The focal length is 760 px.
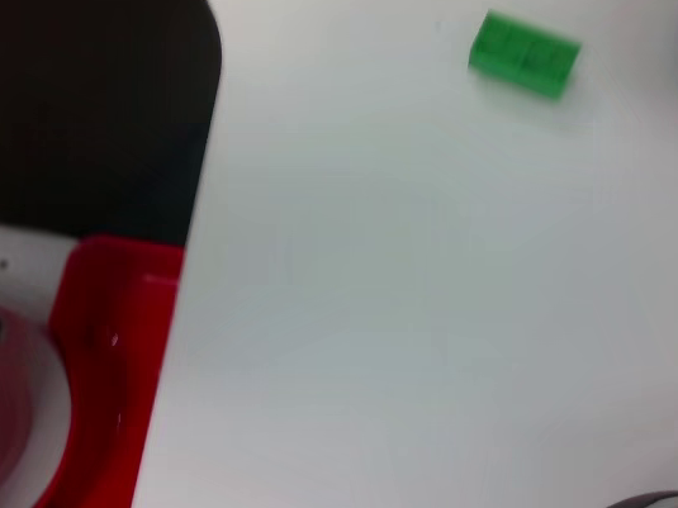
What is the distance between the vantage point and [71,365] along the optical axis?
689 mm

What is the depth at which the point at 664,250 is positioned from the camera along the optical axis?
0.23 metres

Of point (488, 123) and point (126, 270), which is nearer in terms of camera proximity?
point (488, 123)

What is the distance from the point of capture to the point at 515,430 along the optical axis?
225 millimetres

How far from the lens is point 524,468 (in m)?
0.22

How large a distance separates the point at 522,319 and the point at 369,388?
0.168ft

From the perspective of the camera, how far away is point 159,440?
9.28 inches

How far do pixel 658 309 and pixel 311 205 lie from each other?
4.39 inches

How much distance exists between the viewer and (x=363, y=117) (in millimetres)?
255

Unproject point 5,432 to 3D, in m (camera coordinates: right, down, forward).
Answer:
(-0.274, 0.147, 0.641)

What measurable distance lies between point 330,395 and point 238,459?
3.3 centimetres

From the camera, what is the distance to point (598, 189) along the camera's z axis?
0.24 m

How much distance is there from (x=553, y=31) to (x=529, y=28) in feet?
0.04

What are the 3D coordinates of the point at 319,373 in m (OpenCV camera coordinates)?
(-0.006, 0.037, 0.235)

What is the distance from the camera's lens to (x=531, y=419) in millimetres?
225

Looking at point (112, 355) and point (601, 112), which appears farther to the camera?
point (112, 355)

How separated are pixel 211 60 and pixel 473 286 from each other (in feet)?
0.45

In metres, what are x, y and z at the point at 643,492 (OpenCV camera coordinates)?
(0.087, 0.068, 0.217)

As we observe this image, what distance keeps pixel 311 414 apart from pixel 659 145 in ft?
0.45

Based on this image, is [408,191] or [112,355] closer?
[408,191]

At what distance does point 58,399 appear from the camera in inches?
26.15
